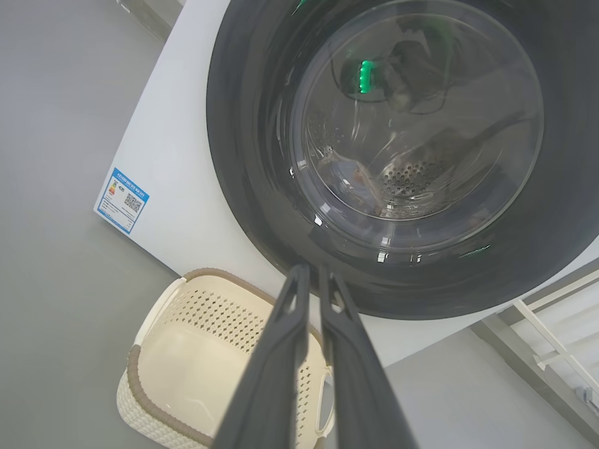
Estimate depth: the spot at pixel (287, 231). I'd estimate 434 millimetres.
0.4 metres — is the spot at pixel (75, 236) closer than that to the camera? No
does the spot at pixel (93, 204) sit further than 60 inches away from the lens No
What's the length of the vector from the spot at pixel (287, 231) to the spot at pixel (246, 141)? Approximately 131 millimetres.
